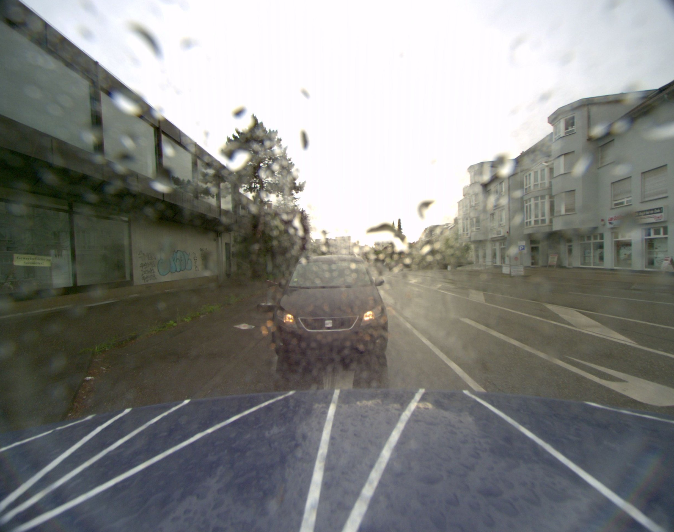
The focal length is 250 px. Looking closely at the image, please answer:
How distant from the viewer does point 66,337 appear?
5.33 meters

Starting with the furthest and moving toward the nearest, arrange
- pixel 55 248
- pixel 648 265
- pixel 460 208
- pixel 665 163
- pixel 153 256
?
1. pixel 460 208
2. pixel 648 265
3. pixel 665 163
4. pixel 153 256
5. pixel 55 248

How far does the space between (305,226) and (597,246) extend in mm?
27329

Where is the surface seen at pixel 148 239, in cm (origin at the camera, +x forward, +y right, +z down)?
(1099, -825, -116)

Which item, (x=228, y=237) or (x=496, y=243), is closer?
(x=228, y=237)

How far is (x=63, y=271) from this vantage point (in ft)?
25.1

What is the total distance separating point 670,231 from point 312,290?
64.3 feet

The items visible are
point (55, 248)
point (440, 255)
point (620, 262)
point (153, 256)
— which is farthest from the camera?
point (440, 255)

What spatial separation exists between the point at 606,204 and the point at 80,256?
96.2ft

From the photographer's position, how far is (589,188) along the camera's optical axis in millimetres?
17462

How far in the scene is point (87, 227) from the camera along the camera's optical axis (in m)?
10.0

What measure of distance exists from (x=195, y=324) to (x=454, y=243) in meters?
39.2

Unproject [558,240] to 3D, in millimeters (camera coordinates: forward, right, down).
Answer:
(22583, 20079, -2313)

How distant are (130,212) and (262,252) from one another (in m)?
11.5

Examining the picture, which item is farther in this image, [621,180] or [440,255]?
[440,255]

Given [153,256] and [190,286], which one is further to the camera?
[190,286]

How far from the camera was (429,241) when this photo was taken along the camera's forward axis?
70767mm

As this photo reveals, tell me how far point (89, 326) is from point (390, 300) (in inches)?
365

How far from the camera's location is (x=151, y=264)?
11125mm

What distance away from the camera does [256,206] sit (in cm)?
2437

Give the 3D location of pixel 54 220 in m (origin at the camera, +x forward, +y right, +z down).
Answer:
(7.65, -8.58, -1.40)

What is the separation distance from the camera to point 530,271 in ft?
68.9

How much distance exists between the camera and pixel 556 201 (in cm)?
1936
